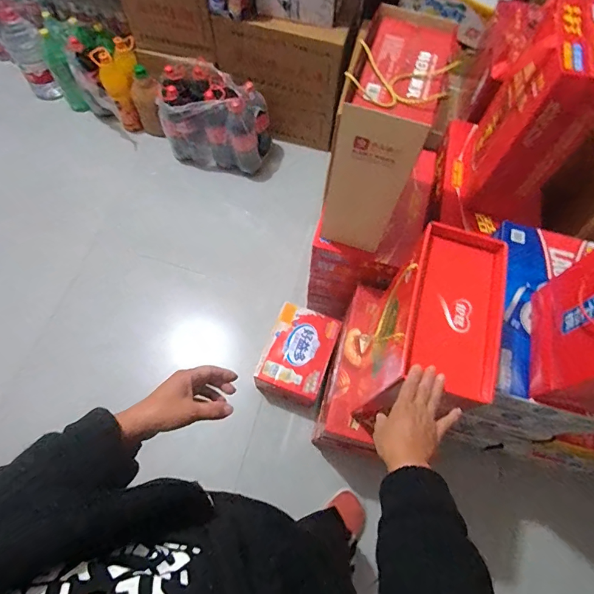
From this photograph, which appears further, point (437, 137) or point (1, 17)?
point (1, 17)

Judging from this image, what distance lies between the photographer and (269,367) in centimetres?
123.7

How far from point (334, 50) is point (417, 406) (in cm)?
134.5

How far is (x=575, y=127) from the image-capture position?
0.816m

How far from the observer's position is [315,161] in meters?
1.720

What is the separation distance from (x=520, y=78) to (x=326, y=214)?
50.5 centimetres

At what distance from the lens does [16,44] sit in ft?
5.711

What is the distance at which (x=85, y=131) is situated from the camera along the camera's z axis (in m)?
1.893

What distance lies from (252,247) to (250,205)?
0.197 m

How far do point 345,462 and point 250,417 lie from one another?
0.407 meters

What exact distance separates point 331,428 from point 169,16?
1.498 m

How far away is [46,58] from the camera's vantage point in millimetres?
1682

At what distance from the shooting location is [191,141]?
164.9 centimetres

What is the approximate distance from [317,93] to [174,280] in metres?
1.144

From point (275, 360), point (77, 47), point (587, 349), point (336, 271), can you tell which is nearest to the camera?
point (587, 349)

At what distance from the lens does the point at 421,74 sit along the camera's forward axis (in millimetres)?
723

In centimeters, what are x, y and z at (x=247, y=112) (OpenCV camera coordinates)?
(-18.4, -68.9, 150.5)

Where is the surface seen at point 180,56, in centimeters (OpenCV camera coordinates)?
(-44.3, -91.3, 152.7)

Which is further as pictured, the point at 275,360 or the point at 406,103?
the point at 275,360

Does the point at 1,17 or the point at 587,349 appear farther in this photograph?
the point at 1,17

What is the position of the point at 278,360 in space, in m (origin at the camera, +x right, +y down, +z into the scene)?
(-0.057, 0.195, 1.250)

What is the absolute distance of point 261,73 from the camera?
1532 mm

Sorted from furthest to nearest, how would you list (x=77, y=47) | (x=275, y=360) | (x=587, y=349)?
1. (x=77, y=47)
2. (x=275, y=360)
3. (x=587, y=349)
